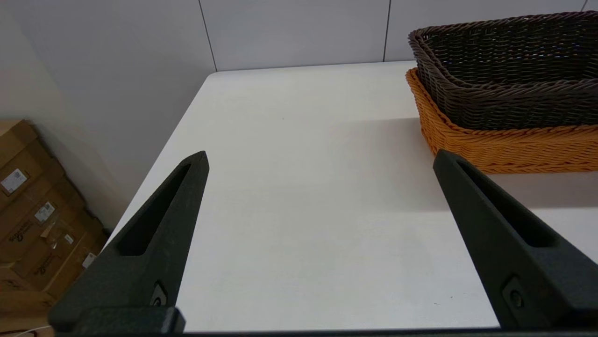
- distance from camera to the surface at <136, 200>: 401 millimeters.
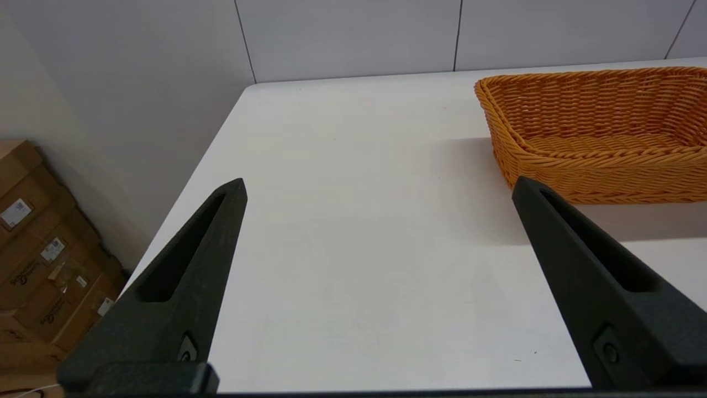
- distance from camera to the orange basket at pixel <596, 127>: 483 millimeters.
